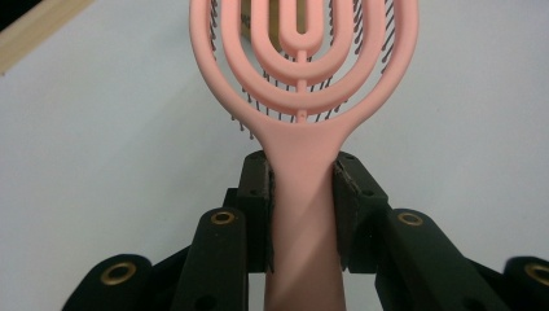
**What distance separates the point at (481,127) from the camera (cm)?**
About 21.9 cm

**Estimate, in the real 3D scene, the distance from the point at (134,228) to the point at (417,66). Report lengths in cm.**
About 27.1 cm

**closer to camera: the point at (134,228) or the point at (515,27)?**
The point at (134,228)

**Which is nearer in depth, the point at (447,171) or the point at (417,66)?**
The point at (447,171)

